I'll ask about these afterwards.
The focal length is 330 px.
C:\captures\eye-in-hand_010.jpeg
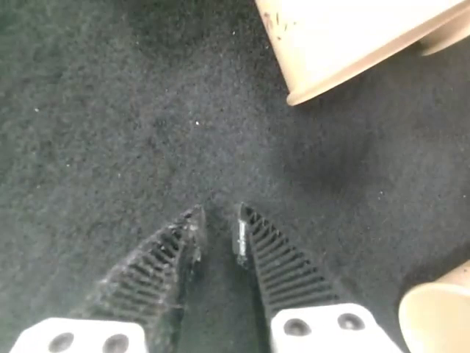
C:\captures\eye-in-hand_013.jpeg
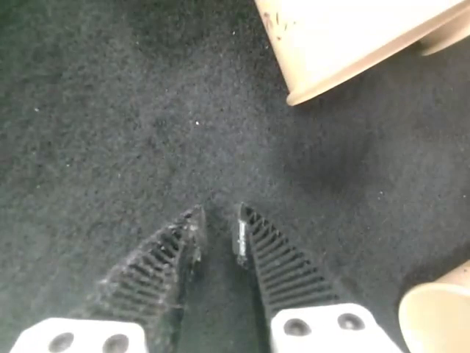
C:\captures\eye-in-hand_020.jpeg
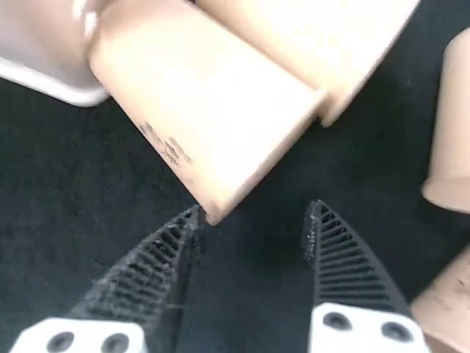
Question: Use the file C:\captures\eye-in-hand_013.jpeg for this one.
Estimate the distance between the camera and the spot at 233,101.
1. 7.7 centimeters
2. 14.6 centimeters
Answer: 2

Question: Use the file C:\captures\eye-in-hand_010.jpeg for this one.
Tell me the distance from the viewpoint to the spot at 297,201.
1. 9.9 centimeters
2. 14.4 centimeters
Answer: 2

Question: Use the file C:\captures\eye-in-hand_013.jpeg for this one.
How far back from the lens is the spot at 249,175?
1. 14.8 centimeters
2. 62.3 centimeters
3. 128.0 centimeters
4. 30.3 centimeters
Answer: 1

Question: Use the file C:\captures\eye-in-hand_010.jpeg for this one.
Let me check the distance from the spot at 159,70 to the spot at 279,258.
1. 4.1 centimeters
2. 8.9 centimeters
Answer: 2

